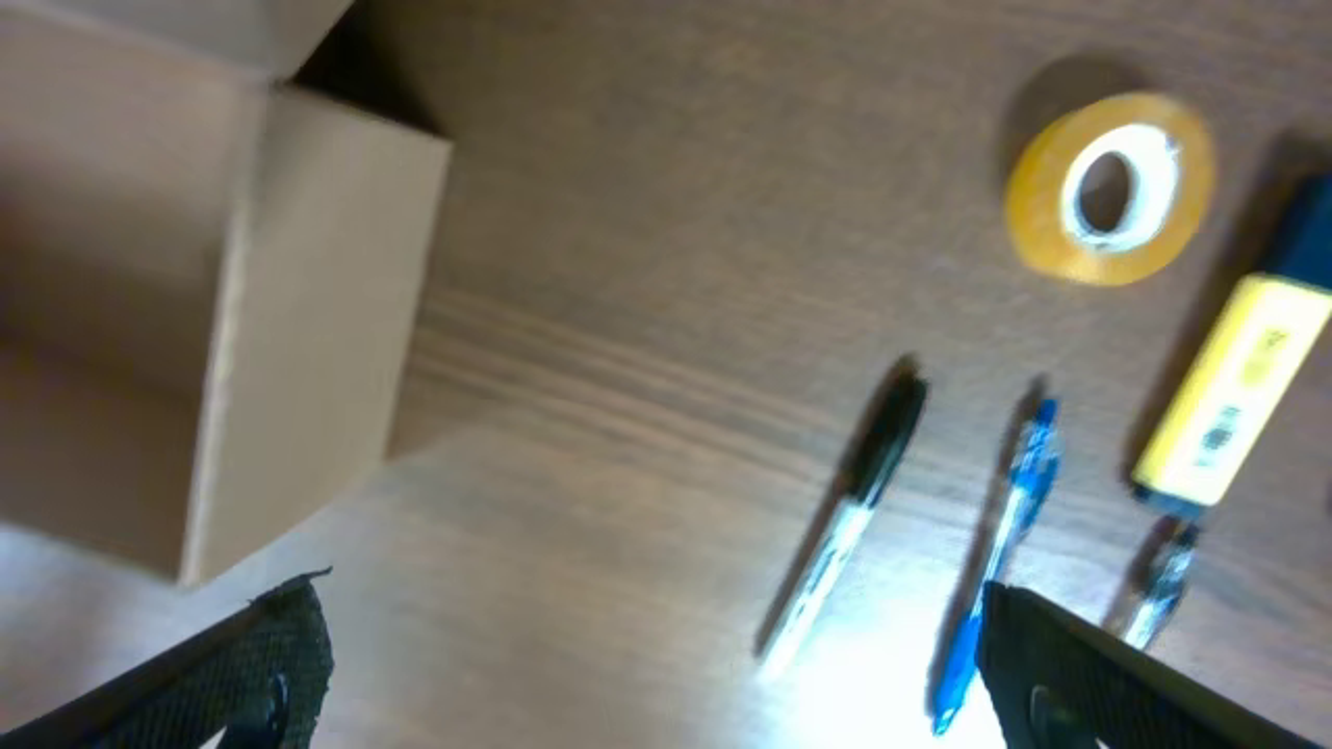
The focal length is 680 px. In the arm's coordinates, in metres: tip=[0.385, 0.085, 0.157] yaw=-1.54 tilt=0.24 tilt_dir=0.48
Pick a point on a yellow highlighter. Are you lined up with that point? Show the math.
Yellow highlighter: pixel (1278, 308)
Where the gripper would land: (710, 374)
Offset right in the picture ≈ 0.180 m
Offset up in the picture ≈ 0.030 m
Picture right, in the arm's axes = (cos(yaw), sin(yaw)) = (cos(-1.54), sin(-1.54)) = (0.031, -1.000)
Picture up, in the arm's axes = (-sin(yaw), cos(yaw)) = (1.000, 0.031)
Move = offset right * picture right + offset up * picture up = 0.180 * (0.031, -1.000) + 0.030 * (1.000, 0.031) = (0.036, -0.179) m
New position = tip + move = (0.385, 0.085) + (0.036, -0.179) = (0.421, -0.094) m
Distance to move = sqrt(0.036^2 + (-0.179)^2) = 0.183 m
Lined up (within 0.02 m)? 0.183 >= 0.02, so no
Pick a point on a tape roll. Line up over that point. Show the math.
Tape roll: pixel (1135, 125)
Where the gripper would land: (710, 374)
Offset right in the picture ≈ 0.129 m
Offset up in the picture ≈ 0.085 m
Picture right, in the arm's axes = (cos(yaw), sin(yaw)) = (cos(-1.54), sin(-1.54)) = (0.031, -1.000)
Picture up, in the arm's axes = (-sin(yaw), cos(yaw)) = (1.000, 0.031)
Move = offset right * picture right + offset up * picture up = 0.129 * (0.031, -1.000) + 0.085 * (1.000, 0.031) = (0.089, -0.126) m
New position = tip + move = (0.385, 0.085) + (0.089, -0.126) = (0.474, -0.041) m
Distance to move = sqrt(0.089^2 + (-0.126)^2) = 0.154 m
Lined up to begin with (within 0.02 m)? 0.154 >= 0.02, so no
